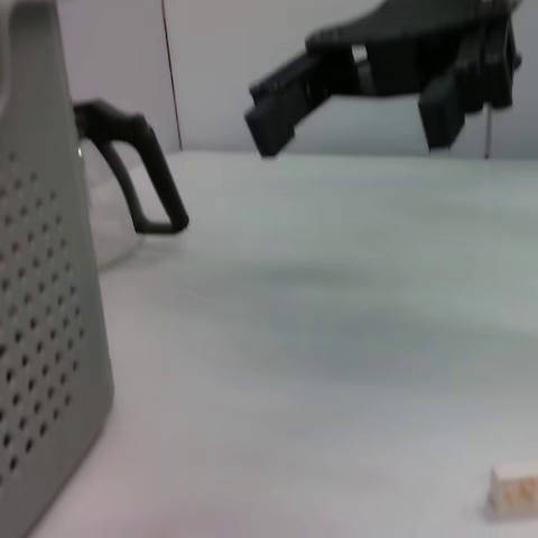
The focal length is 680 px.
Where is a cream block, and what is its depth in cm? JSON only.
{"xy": [532, 489], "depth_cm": 26.9}
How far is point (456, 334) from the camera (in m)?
0.404
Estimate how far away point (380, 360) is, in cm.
37.8
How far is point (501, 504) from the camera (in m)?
0.269
